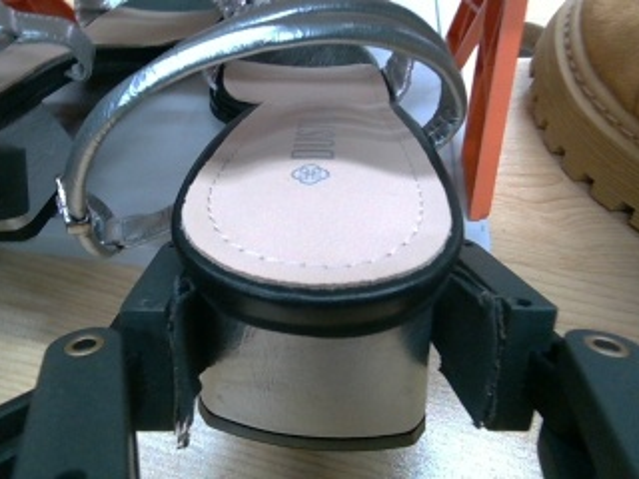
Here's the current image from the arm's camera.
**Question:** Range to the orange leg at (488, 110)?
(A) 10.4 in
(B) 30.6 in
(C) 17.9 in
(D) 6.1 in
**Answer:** D

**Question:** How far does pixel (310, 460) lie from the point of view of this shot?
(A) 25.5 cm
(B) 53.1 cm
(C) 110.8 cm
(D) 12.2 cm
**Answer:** D

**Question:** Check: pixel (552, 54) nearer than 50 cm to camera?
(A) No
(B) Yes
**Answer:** B

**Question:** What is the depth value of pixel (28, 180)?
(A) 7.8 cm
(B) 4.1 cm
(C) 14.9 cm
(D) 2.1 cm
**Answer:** C

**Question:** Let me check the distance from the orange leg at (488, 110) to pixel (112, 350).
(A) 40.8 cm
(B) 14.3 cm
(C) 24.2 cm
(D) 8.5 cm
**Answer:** B

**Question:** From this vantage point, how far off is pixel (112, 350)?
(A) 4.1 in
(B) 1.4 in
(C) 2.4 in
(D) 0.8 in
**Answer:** C

